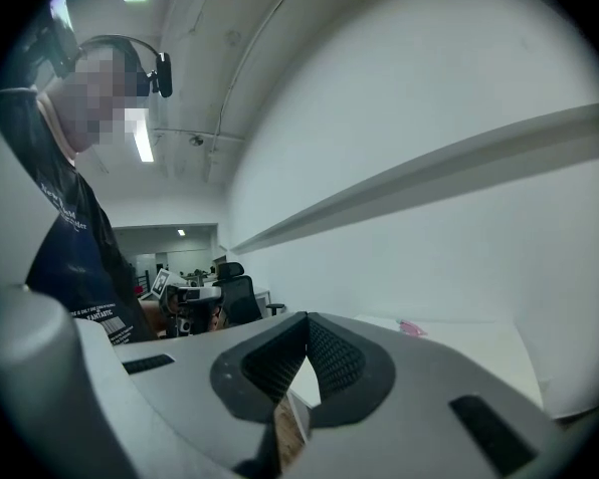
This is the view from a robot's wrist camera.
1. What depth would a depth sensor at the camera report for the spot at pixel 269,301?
roughly 1.90 m
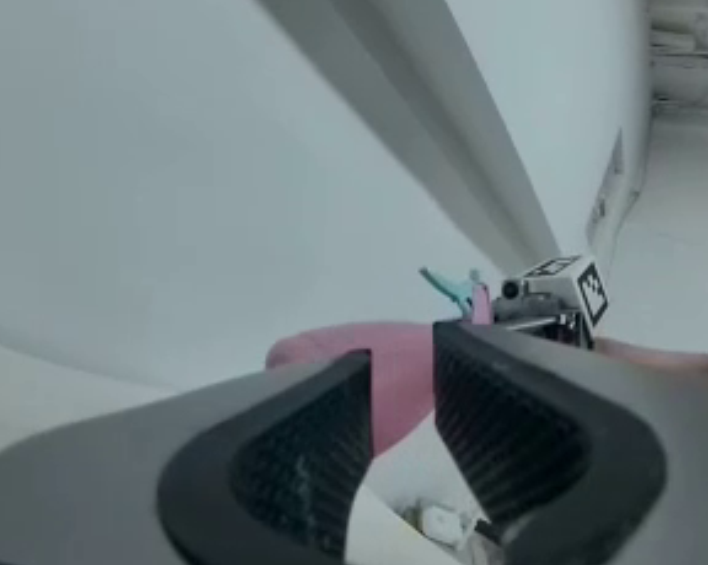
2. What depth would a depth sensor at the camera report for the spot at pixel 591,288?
roughly 0.33 m
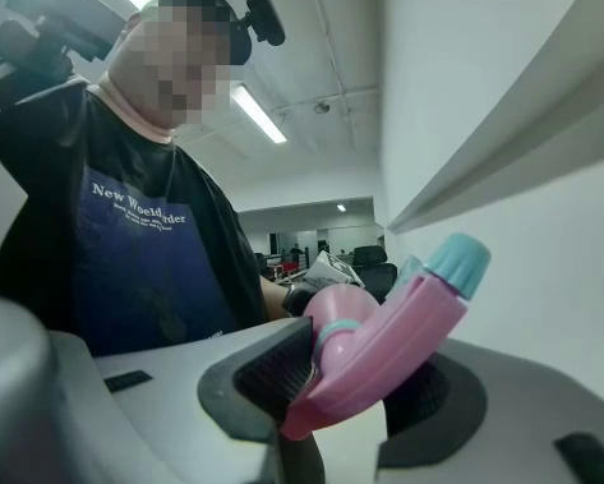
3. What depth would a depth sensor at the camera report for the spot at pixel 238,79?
roughly 2.04 m
